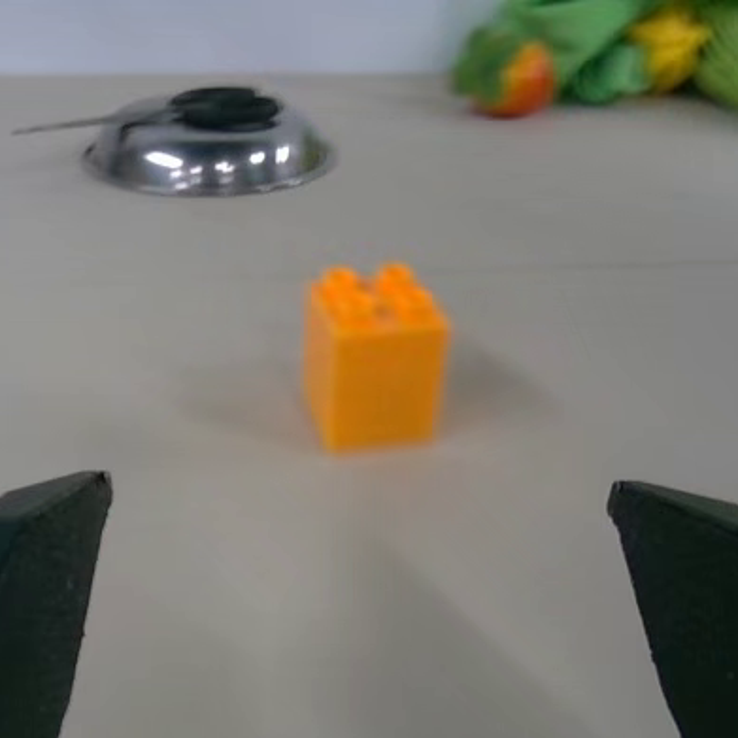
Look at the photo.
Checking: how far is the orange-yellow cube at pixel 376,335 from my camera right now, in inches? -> Approximately 7.9 in.
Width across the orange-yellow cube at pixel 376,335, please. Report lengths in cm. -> Approximately 4.3 cm.
